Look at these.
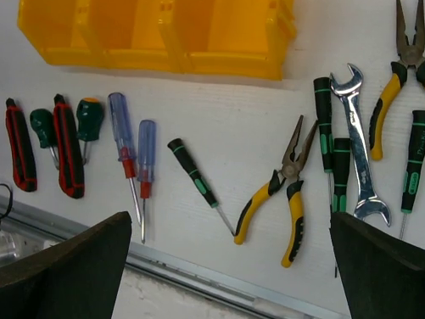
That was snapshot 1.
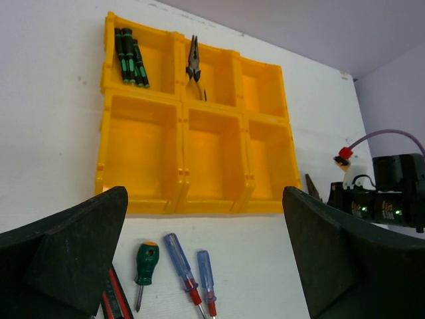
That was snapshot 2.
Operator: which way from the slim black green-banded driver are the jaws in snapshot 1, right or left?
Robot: Left.
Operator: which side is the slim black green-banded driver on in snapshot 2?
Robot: Left.
